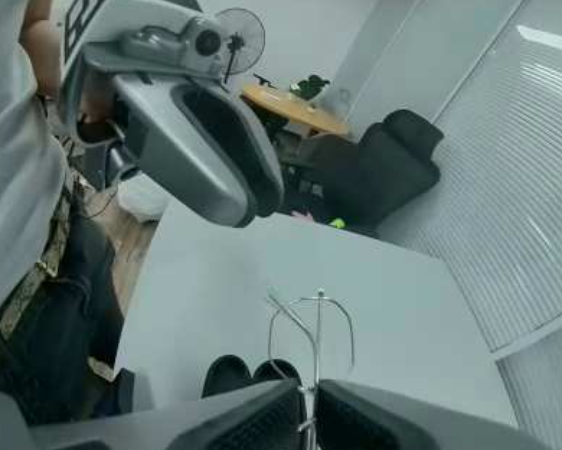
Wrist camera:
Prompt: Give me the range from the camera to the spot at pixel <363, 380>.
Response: Roughly 30.0 cm.

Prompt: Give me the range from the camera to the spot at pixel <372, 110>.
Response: Roughly 154.2 cm.

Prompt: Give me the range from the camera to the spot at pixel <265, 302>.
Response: Roughly 36.5 cm.

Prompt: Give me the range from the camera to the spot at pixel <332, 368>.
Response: Roughly 30.4 cm.

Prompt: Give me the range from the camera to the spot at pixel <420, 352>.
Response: Roughly 37.5 cm.

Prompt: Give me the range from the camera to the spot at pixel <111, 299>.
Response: Roughly 29.1 cm.

